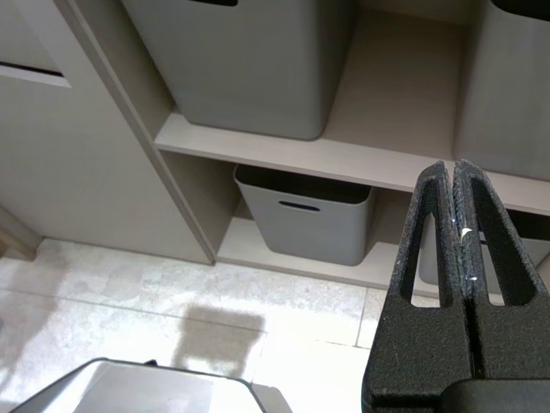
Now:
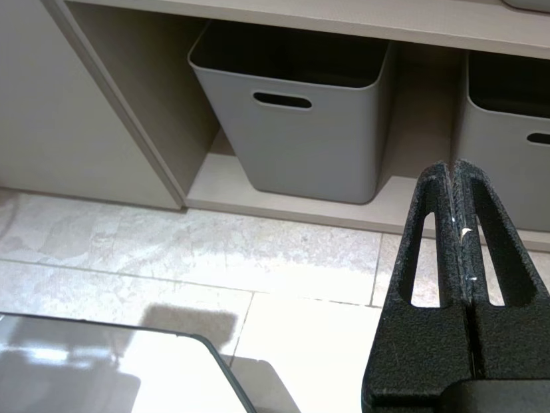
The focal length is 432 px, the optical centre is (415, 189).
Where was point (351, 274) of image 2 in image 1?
[342, 320]
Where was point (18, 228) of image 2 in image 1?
[84, 274]
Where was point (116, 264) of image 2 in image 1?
[161, 307]
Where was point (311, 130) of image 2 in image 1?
[318, 222]
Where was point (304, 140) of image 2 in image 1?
[312, 227]
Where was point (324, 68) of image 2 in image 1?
hidden
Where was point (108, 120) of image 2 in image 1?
[171, 211]
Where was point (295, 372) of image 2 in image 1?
[297, 397]
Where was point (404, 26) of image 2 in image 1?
[387, 180]
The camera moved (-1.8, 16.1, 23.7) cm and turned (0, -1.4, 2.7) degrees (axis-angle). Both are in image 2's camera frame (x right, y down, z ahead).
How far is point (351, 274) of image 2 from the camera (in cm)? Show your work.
In image 1: (342, 320)
Lens distortion: small
Without the rotation = (342, 320) rotated by (0, 1.4, -2.7) degrees = (359, 323)
Disparity in y = 323 - 274 = 49 px
Pixels from centre = 323 - 189 = 134 px
Depth = (focal length · move down - pixels from centre · move ahead) / disparity = (432 · 16.1 - 134 · 23.7) / 49 = (6955.2 - 3175.8) / 49 = 3779.4 / 49 = 77.1 cm
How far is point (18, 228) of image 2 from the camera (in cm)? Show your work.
In image 1: (84, 274)
Lens distortion: too large to triangulate
Depth ≈ 76.1 cm
